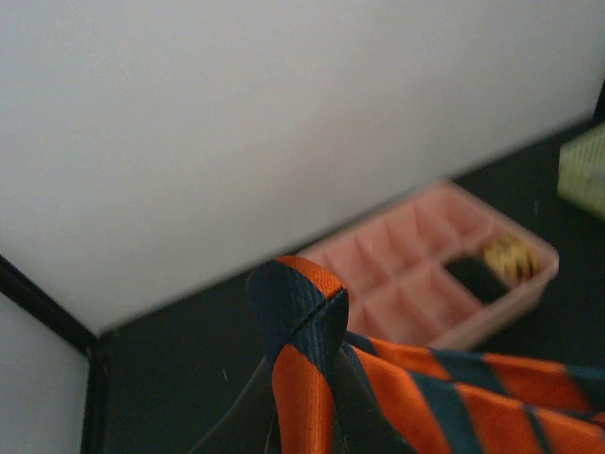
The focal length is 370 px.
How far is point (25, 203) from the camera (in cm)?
53.7
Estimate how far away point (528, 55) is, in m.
0.678
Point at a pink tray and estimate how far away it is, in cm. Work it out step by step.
Pixel: (389, 259)
Edge pixels: (403, 203), (473, 344)
Size in pixels = √((473 − 403)² + (344 − 203)²) = 157 px
Physical size ≈ 24.7 cm
Depth = focal length × physical size / size in pixels = 370 × 24.7 / 157 = 58.2 cm
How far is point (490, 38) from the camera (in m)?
0.631
